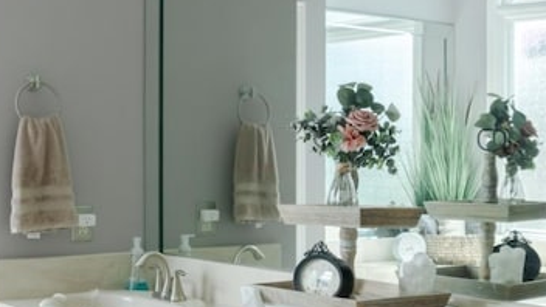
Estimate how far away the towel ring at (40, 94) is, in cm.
341.0
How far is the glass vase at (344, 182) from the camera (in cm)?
263.7
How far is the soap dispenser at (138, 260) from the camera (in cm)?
360.0
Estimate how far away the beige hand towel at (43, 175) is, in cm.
334.2
